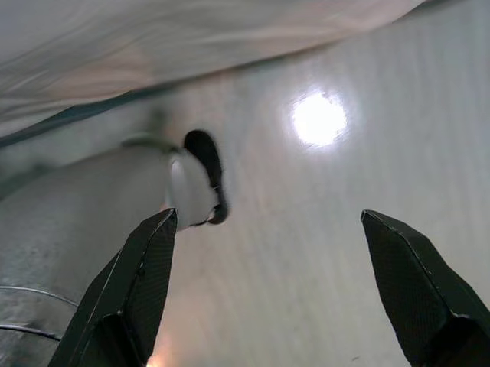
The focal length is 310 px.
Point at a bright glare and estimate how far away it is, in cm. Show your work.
Location: (319, 119)
Opposite edges: (295, 133), (342, 106)
Apparent size = sqrt((342 - 295)**2 + (133 - 106)**2) = 54 px
True size ~ 10.3 cm
Depth = focal length * true size / apparent size = 310 * 10.3 / 54 = 59.1 cm
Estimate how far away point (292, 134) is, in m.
0.61
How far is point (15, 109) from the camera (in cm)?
27.8
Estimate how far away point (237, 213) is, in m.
0.64
